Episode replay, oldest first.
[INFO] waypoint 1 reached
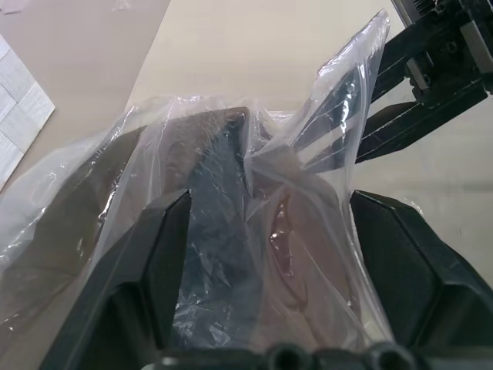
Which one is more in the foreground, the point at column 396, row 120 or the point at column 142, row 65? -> the point at column 396, row 120
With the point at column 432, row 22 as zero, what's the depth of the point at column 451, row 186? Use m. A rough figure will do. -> roughly 0.10 m
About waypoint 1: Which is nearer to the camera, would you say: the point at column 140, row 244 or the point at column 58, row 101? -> the point at column 140, row 244
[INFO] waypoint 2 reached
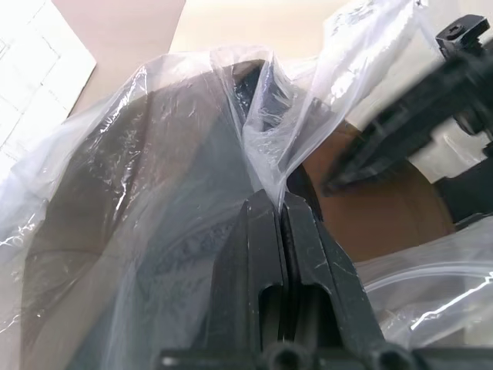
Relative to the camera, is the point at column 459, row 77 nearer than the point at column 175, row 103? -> yes
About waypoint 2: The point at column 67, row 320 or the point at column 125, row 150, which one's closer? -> the point at column 67, row 320
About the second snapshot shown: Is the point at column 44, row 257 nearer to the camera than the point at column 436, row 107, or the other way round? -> the point at column 436, row 107
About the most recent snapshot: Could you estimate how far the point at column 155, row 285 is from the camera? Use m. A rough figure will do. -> roughly 0.15 m
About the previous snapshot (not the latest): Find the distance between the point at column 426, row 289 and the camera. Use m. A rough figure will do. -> roughly 0.06 m
